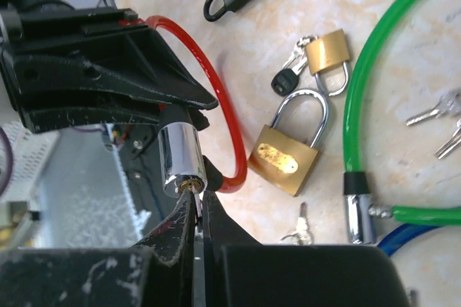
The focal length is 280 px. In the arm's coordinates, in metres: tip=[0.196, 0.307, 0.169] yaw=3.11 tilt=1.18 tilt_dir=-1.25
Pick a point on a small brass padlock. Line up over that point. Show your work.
Small brass padlock: pixel (283, 158)
Spot straight below the gripper: (311, 201)
Offset right in the picture: about -0.018 m
Offset up in the picture: about 0.042 m
Picture right, in the arm's axes = (cos(yaw), sin(yaw)) = (cos(3.11), sin(3.11)) = (-1.000, 0.032)
Picture up, in the arm's axes = (-sin(yaw), cos(yaw)) = (-0.032, -1.000)
Move = offset right * picture right + offset up * picture up = -0.018 * (-1.000, 0.032) + 0.042 * (-0.032, -1.000) = (0.017, -0.043) m
New position = tip + move = (0.196, 0.307) + (0.017, -0.043) = (0.213, 0.264) m
Length of the move = sqrt(0.017^2 + (-0.043)^2) = 0.046 m
Lined up before moving (within 0.02 m)? 0.046 >= 0.02, so no
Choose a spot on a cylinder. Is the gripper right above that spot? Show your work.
Cylinder: pixel (183, 167)
Spot straight below the gripper: (311, 201)
Offset right in the picture: about -0.004 m
Offset up in the picture: about 0.014 m
Picture right, in the arm's axes = (cos(yaw), sin(yaw)) = (cos(3.11), sin(3.11)) = (-1.000, 0.032)
Picture up, in the arm's axes = (-sin(yaw), cos(yaw)) = (-0.032, -1.000)
Move = offset right * picture right + offset up * picture up = -0.004 * (-1.000, 0.032) + 0.014 * (-0.032, -1.000) = (0.004, -0.014) m
New position = tip + move = (0.196, 0.307) + (0.004, -0.014) = (0.200, 0.293) m
Length of the move = sqrt(0.004^2 + (-0.014)^2) = 0.015 m
Lined up (within 0.02 m)? 0.015 < 0.02, so yes
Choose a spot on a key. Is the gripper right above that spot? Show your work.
Key: pixel (458, 101)
Spot straight below the gripper: (311, 201)
Offset right in the picture: about 0.116 m
Offset up in the picture: about 0.070 m
Picture right, in the arm's axes = (cos(yaw), sin(yaw)) = (cos(3.11), sin(3.11)) = (-1.000, 0.032)
Picture up, in the arm's axes = (-sin(yaw), cos(yaw)) = (-0.032, -1.000)
Move = offset right * picture right + offset up * picture up = 0.116 * (-1.000, 0.032) + 0.070 * (-0.032, -1.000) = (-0.118, -0.066) m
New position = tip + move = (0.196, 0.307) + (-0.118, -0.066) = (0.078, 0.241) m
Length of the move = sqrt((-0.118)^2 + (-0.066)^2) = 0.135 m
Lined up (within 0.02 m)? 0.135 >= 0.02, so no
